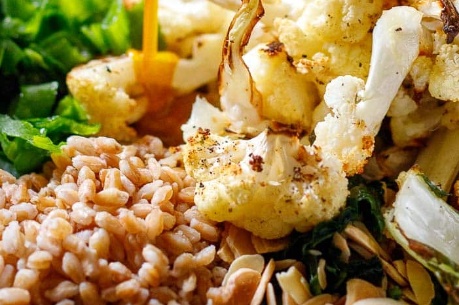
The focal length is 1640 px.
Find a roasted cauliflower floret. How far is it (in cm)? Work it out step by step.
Location: (264, 181)
Edge pixels: (185, 165), (346, 198)
Span in pixels = sqrt((346 - 185)**2 + (198 - 165)**2) = 164 px
Actual span ~ 4.6 cm
Distance = focal length * actual span / span in pixels = 1640 * 4.6 / 164 = 46.0 cm
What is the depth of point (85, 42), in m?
0.56
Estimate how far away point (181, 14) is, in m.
0.54
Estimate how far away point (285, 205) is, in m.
0.46
